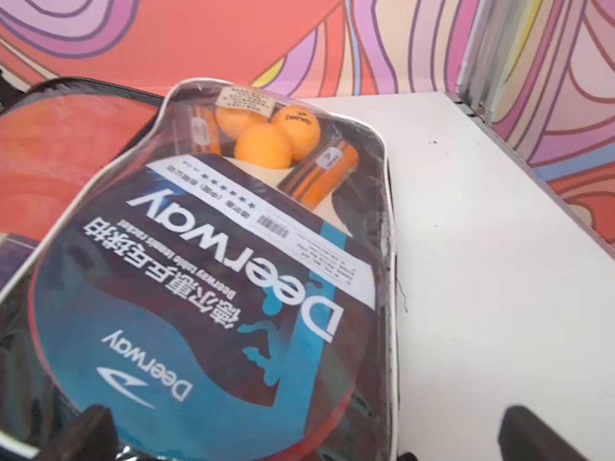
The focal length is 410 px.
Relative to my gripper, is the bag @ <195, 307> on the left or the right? left
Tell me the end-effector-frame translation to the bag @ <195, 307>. 4.8 cm to the left, 3.2 cm down, 7.7 cm forward
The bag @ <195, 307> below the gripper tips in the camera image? no
